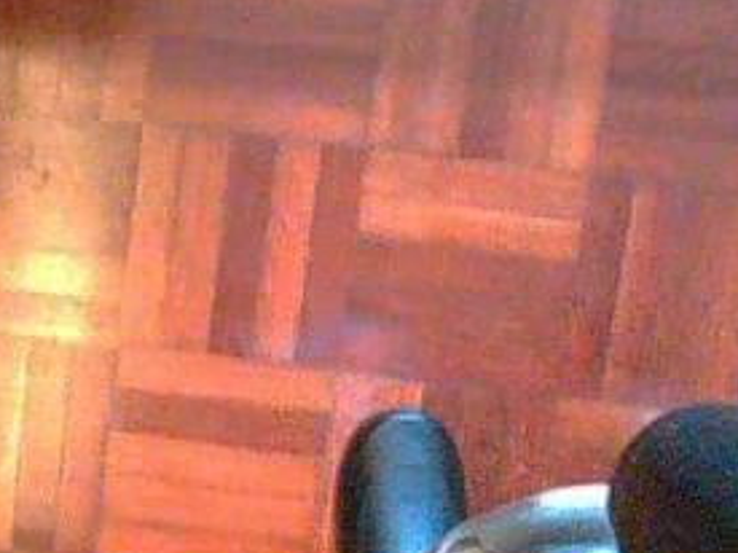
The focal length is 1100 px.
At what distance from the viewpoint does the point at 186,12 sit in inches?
24.68

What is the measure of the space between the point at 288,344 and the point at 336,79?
0.15 m

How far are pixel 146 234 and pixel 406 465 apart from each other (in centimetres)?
19.6

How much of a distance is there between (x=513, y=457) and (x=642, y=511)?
55.0cm

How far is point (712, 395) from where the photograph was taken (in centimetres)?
65.8

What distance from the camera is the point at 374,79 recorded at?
639mm

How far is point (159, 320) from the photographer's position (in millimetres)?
622

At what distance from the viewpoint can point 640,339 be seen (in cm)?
65.4

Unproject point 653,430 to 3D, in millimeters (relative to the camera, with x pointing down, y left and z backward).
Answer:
(14, -25, -103)

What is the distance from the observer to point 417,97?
0.64 metres

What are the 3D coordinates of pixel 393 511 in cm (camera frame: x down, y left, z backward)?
(12.2, -1.3, -56.8)

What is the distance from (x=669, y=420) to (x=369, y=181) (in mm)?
540

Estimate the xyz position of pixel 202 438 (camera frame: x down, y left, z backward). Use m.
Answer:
(0.093, 0.096, -0.622)

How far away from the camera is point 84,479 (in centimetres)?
61.3

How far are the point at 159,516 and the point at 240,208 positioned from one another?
0.18m

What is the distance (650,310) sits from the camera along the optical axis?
0.66m

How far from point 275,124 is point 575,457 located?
256 mm

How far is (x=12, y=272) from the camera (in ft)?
2.01
